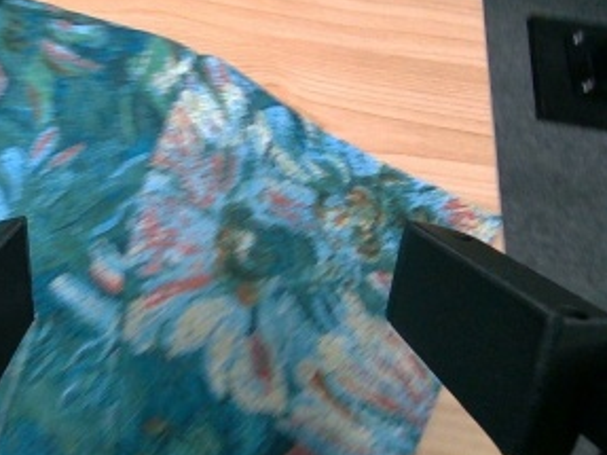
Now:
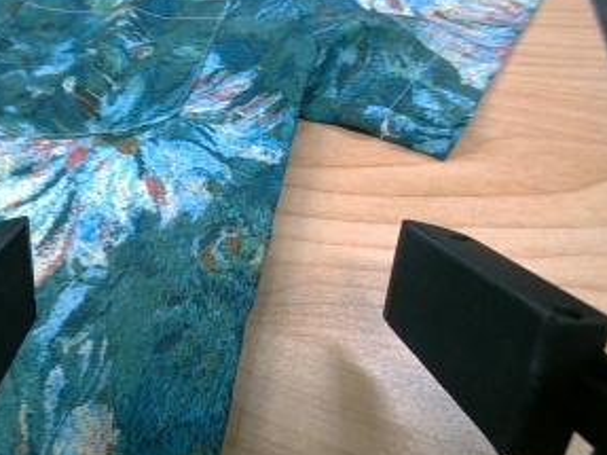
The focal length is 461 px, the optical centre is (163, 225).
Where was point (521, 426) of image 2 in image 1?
on the gripper
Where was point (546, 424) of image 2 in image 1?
on the gripper
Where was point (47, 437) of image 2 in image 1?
out of view
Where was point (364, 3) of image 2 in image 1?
[220, 362]
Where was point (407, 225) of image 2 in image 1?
on the gripper
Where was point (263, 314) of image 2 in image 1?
out of view
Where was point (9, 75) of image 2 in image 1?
out of view
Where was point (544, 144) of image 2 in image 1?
out of view
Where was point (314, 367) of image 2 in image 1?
out of view
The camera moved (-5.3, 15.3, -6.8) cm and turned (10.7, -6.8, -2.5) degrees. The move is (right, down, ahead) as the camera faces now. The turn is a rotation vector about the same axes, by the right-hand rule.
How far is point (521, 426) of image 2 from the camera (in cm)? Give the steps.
Same point in image 1: it moves with the camera, so can't triangulate
Estimated depth ≈ 6.4 cm
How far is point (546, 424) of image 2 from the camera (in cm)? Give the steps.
Same point in image 1: it moves with the camera, so can't triangulate
Estimated depth ≈ 6.3 cm
